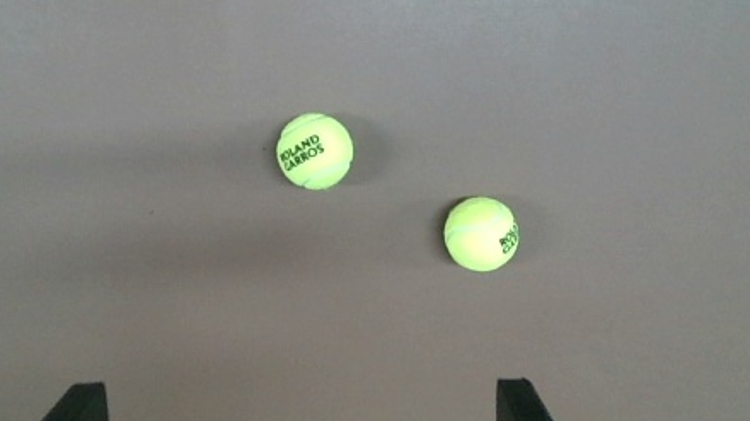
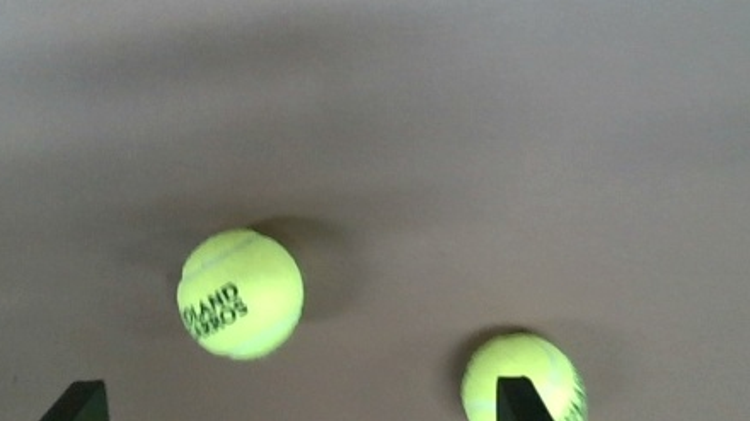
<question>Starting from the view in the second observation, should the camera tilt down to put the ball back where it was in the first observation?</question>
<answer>yes</answer>
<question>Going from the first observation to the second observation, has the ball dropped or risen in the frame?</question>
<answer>dropped</answer>
